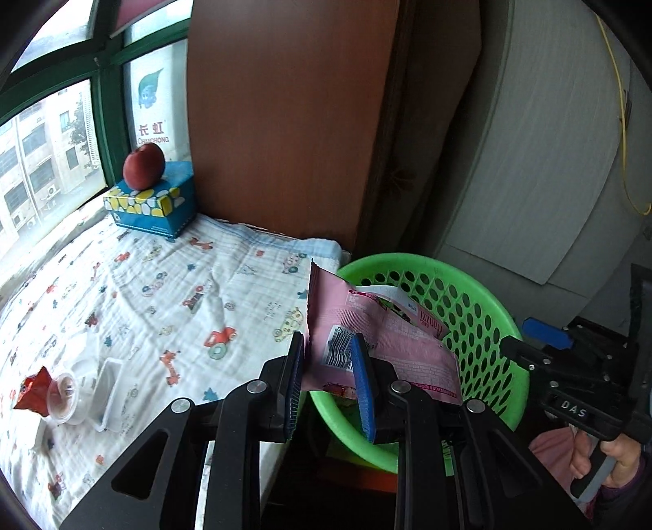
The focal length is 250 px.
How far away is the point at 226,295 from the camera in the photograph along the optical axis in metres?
0.31

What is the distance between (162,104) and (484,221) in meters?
1.09

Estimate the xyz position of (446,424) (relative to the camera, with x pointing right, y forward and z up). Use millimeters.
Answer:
(38, 63, -47)

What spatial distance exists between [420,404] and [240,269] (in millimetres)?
322

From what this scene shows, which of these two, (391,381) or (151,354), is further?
(151,354)

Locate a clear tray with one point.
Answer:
[108,387]

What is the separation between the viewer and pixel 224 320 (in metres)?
0.29

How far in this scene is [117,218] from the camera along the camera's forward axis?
39.7 cm

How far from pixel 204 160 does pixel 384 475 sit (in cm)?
65.5

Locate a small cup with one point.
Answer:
(65,398)

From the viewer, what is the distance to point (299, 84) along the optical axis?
0.791 ft

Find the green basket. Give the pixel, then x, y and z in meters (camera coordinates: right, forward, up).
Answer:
[484, 294], at (0.217, 0.293, -0.023)

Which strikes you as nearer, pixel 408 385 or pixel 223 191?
pixel 408 385

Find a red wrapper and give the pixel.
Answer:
(35, 394)

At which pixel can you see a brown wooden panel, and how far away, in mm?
(285, 114), 274 mm

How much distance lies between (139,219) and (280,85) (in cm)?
35.4

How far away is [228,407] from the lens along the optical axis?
6.8 centimetres

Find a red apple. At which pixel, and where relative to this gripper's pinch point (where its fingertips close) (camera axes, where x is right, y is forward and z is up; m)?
[143, 165], offset (-0.320, 0.191, 0.231)

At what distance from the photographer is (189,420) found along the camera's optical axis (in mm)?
61

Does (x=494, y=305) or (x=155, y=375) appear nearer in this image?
(x=155, y=375)

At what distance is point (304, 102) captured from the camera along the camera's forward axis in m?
0.26

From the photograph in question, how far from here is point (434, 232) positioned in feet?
2.05

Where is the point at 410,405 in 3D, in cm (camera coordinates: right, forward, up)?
(2.6, 6.7, -4.0)
